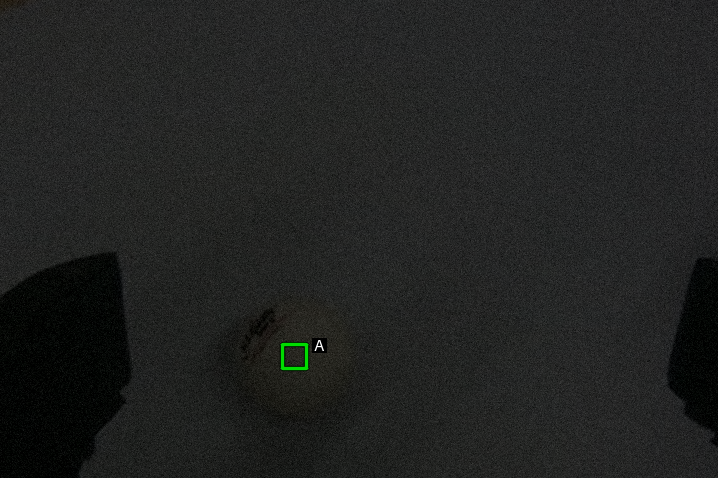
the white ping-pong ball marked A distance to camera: 6.8 inches.
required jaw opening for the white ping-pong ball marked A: 1.5 inches.
